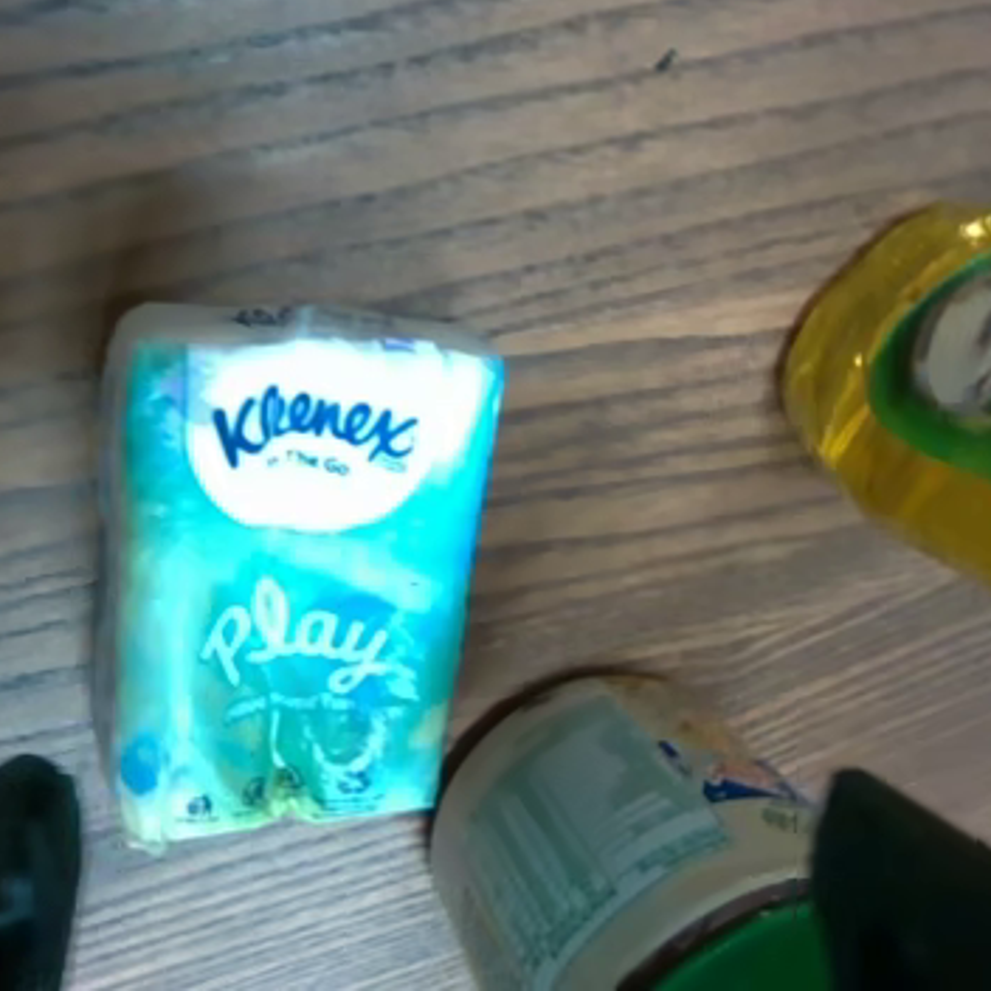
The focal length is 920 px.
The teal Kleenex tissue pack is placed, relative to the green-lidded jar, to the left in this shot.
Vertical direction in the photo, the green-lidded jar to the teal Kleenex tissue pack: up.
